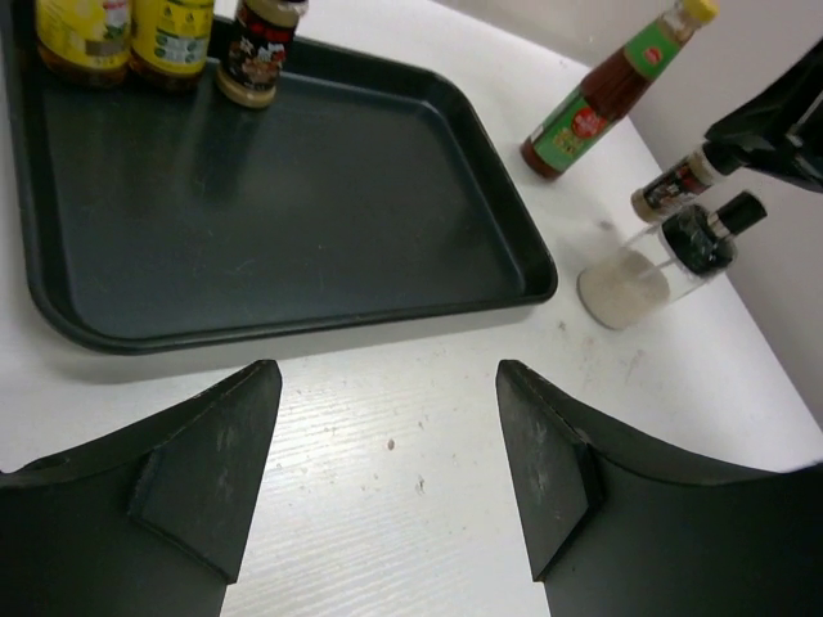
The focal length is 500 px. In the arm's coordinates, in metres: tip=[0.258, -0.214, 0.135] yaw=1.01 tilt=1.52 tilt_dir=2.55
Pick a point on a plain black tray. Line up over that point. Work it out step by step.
Plain black tray: at (196, 219)
Going straight down, the gripper lands at: (259, 481)
Offset right in the image ≈ -0.063 m
Offset up in the image ≈ 0.135 m
Image right, in the arm's axes = (cos(yaw), sin(yaw)) = (cos(1.01), sin(1.01)) = (0.532, 0.847)
Image up, in the arm's axes = (-sin(yaw), cos(yaw)) = (-0.847, 0.532)
Move = offset right × image right + offset up × image up = -0.063 × (0.532, 0.847) + 0.135 × (-0.847, 0.532) = (-0.148, 0.018) m
Target = tip + move = (0.258, -0.214) + (-0.148, 0.018) = (0.110, -0.196) m
Length of the move = √((-0.148)² + 0.018²) = 0.149 m
Already lined up (within 0.02 m)? 0.149 ≥ 0.02, so no
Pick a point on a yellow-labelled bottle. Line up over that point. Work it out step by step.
Yellow-labelled bottle: at (84, 35)
Going straight down, the gripper lands at: (259, 481)
Offset right in the image ≈ -0.142 m
Offset up in the image ≈ 0.196 m
Image right, in the arm's axes = (cos(yaw), sin(yaw)) = (cos(1.01), sin(1.01)) = (0.532, 0.847)
Image up, in the arm's axes = (-sin(yaw), cos(yaw)) = (-0.847, 0.532)
Move = offset right × image right + offset up × image up = -0.142 × (0.532, 0.847) + 0.196 × (-0.847, 0.532) = (-0.242, -0.016) m
Target = tip + move = (0.258, -0.214) + (-0.242, -0.016) = (0.016, -0.230) m
Length of the move = √((-0.242)² + (-0.016)²) = 0.243 m
Already lined up (within 0.02 m)? 0.243 ≥ 0.02, so no
